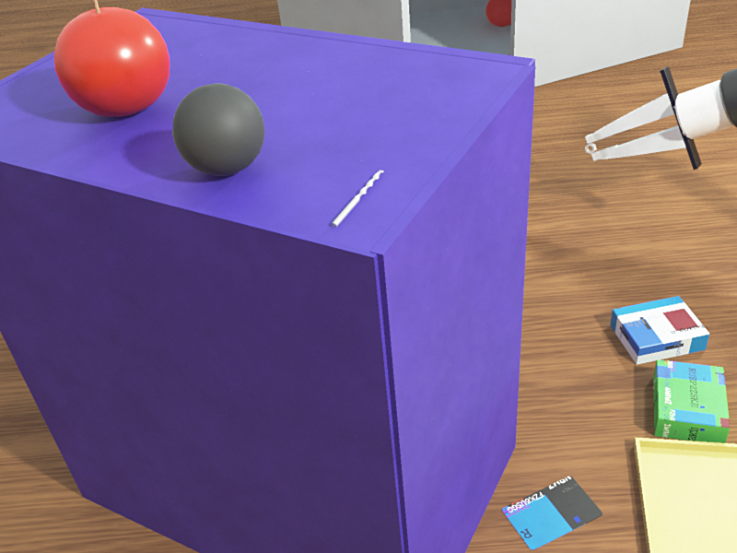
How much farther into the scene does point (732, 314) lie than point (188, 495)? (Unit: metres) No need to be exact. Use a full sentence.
With point (188, 495) set to zero depth, point (732, 314) sits at 0.28 meters.
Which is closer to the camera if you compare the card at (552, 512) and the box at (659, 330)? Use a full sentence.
Between the card at (552, 512) and the box at (659, 330), the one closer to the camera is the card.
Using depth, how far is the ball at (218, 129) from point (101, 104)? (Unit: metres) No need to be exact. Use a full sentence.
Going straight from the ball at (218, 129) to point (101, 104) covers 0.13 meters.
